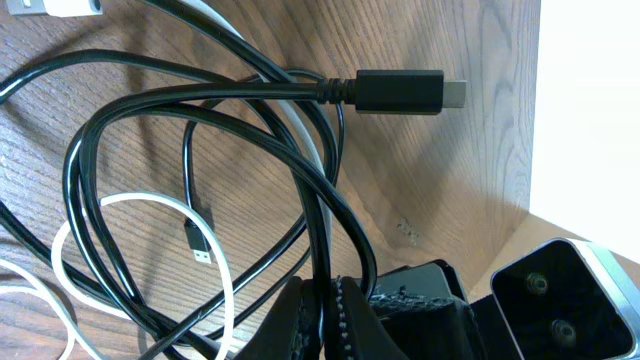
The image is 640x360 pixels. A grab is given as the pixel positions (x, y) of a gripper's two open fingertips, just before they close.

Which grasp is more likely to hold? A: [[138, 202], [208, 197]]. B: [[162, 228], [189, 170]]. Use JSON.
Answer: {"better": "B", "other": "slips"}

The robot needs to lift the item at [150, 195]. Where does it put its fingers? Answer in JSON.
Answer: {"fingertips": [[146, 213], [161, 171]]}

